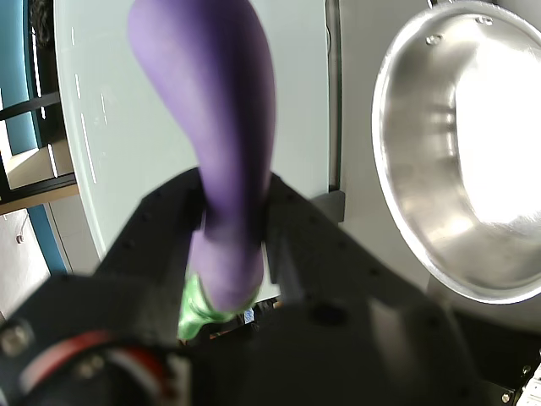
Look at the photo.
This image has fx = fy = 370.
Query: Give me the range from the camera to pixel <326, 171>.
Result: 56.5 centimetres
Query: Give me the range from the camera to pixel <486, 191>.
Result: 29.5 centimetres
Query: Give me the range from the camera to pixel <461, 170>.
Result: 31.8 centimetres
